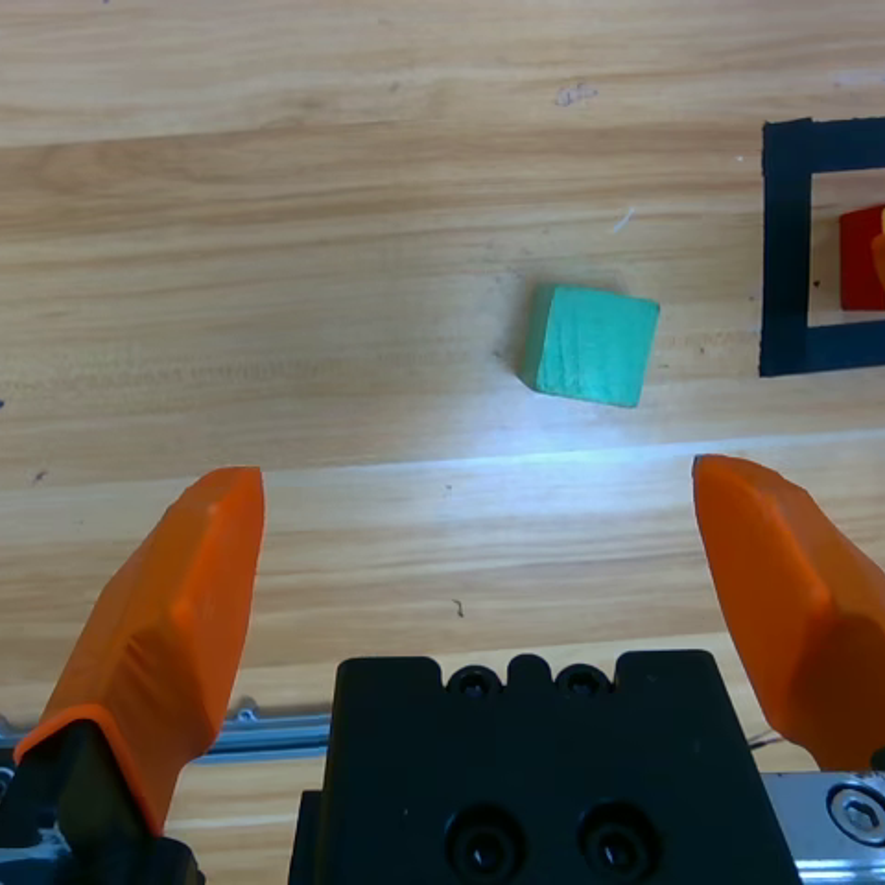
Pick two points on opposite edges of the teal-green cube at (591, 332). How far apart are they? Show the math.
True size ≈ 4.0 cm
Endpoints: (579, 399), (599, 290)
Size in the image = √((599 − 579)² + (399 − 290)²) = 111 px
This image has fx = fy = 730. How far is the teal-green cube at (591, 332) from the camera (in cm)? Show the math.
Distance = focal length × true size / size in the image = 730 × 4.0 / 111 = 26.3 cm
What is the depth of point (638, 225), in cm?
29.9
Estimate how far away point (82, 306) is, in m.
0.299
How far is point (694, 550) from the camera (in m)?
0.329
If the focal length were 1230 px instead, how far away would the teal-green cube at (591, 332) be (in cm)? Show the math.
Distance = focal length × true size / size in the image = 1230 × 4.0 / 111 = 44.3 cm
